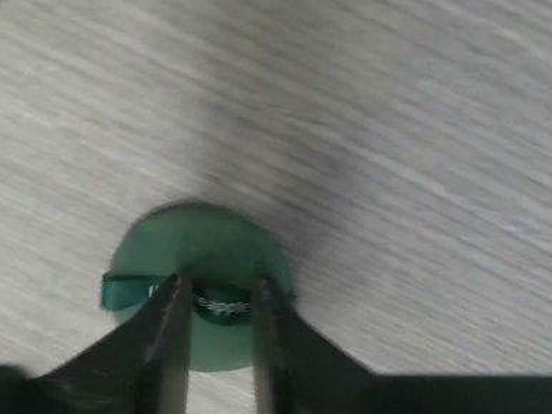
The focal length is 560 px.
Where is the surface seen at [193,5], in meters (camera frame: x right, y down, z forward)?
(-0.018, -0.044, 0.122)

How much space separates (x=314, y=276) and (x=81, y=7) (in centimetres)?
8.7

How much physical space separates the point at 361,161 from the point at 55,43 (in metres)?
0.076

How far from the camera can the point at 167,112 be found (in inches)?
5.22

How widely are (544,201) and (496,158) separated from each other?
0.64 inches

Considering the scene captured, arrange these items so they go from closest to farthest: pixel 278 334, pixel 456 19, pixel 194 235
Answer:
pixel 278 334
pixel 456 19
pixel 194 235

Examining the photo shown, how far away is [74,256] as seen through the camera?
0.152m

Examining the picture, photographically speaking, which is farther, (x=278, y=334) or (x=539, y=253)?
(x=539, y=253)

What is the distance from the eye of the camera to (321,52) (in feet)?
0.408

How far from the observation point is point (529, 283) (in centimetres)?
14.6

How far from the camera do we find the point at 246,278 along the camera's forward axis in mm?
143

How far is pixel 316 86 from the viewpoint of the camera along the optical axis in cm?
12.8

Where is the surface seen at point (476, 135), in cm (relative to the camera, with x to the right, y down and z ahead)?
(4.5, -1.6, 13.0)

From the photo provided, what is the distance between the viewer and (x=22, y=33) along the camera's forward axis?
0.414ft

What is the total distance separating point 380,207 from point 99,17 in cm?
7.9

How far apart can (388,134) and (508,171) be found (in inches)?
1.13

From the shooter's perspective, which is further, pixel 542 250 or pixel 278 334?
pixel 542 250

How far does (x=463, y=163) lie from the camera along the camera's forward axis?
0.437ft

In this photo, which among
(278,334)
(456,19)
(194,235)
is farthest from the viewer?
(194,235)

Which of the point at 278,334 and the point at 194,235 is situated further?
the point at 194,235

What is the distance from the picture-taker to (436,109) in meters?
0.128

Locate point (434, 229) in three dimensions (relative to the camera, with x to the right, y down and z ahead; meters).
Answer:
(0.039, 0.006, 0.141)

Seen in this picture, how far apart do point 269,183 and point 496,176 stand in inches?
2.07
